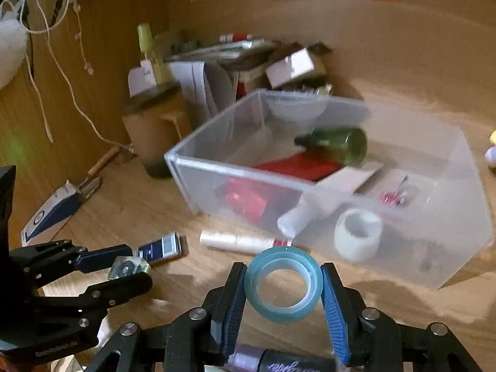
the blue tape roll at column 280, row 257 width, estimated (m) = 0.04
which farther the white tape roll at column 358, row 231 vs the translucent plastic bin at column 431, row 235 = white tape roll
the blue tape roll at column 280, row 257 observed depth (m) = 0.12
